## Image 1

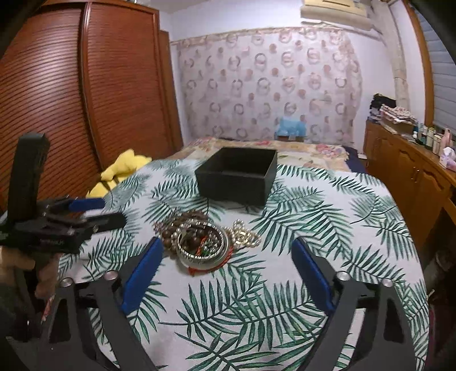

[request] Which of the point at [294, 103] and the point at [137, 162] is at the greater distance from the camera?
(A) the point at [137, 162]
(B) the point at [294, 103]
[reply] B
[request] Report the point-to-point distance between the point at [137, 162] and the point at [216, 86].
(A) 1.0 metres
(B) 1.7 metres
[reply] B
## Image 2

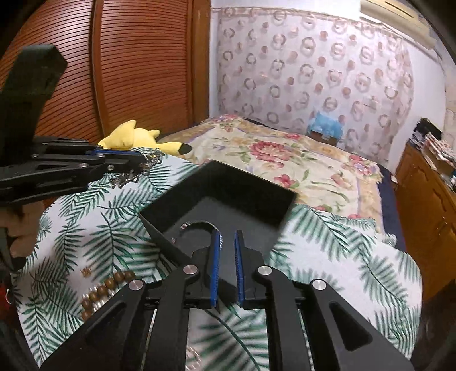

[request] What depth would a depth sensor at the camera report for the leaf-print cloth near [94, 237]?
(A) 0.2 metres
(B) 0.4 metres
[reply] A
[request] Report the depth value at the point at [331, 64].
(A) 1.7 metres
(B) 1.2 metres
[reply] B
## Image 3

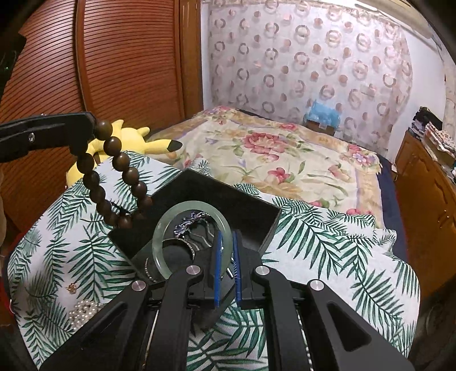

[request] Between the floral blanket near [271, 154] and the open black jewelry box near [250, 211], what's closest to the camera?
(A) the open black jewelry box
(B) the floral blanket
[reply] A
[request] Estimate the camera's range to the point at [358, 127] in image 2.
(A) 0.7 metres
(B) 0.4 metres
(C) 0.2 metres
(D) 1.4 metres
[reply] D
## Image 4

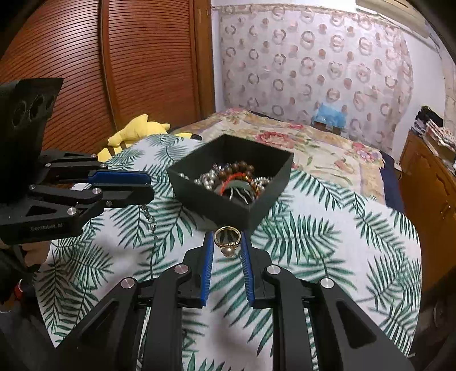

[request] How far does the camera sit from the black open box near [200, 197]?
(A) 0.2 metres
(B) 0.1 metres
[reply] A
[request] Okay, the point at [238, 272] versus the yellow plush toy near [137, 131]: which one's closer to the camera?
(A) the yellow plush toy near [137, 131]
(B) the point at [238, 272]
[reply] B
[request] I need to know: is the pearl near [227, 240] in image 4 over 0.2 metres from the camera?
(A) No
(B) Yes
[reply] A
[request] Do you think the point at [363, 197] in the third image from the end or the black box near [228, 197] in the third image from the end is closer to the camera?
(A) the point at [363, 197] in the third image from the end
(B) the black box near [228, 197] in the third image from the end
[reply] B
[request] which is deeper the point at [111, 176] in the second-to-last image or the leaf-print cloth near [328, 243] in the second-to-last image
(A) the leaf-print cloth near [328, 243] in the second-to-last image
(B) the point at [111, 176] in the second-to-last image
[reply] B
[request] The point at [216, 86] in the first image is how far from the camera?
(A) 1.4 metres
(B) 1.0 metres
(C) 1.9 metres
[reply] C
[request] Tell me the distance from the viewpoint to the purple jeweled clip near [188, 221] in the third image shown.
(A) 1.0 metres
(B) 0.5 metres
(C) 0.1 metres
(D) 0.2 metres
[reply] D
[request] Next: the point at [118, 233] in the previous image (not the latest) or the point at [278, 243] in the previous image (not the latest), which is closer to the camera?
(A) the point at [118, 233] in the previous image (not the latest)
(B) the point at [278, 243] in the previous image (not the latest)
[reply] A
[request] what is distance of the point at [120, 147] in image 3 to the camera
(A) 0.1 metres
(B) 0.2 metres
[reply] A
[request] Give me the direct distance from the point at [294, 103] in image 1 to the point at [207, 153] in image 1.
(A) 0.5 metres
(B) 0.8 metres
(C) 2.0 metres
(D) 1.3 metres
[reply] D
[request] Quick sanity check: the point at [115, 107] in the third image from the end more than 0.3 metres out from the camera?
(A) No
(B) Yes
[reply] B
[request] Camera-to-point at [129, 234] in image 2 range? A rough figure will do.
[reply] 0.2 metres
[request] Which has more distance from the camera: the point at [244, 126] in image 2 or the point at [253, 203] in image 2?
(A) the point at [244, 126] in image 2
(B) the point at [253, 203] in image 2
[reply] A
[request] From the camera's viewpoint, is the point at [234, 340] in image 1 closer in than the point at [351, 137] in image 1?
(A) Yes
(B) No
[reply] A
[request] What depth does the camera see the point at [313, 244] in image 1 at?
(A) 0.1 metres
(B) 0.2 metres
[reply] B
